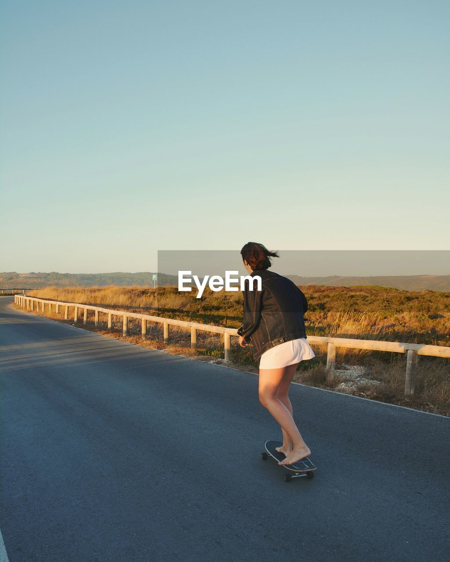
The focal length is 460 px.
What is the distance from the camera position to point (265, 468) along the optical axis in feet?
14.2

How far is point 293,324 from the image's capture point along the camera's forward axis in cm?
418

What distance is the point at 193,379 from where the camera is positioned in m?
8.33

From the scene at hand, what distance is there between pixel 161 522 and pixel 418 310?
1890cm

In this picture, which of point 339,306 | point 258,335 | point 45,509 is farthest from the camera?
point 339,306

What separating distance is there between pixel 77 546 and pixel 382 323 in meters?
13.3

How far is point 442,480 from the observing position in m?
4.02

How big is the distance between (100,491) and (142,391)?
11.8ft

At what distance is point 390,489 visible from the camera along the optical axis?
3.87 m

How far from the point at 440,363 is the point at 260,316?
680cm

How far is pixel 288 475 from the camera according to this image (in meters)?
4.03

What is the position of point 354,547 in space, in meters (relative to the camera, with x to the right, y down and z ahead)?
(0.86, 1.76, 3.00)

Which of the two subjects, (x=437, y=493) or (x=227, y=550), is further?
(x=437, y=493)

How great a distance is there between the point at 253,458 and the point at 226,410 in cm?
174

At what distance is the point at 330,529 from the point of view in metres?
3.23

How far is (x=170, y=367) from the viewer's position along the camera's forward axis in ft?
31.3

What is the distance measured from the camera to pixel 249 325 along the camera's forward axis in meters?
4.28

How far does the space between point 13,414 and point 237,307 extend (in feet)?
62.3

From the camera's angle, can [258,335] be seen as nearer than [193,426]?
Yes

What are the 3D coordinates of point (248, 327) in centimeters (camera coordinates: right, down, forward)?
(23, 44, 428)

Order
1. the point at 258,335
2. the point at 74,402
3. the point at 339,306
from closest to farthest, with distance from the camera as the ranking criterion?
the point at 258,335
the point at 74,402
the point at 339,306

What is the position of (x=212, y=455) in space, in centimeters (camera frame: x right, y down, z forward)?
(-13, 176, 459)

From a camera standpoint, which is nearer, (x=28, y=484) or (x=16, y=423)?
(x=28, y=484)
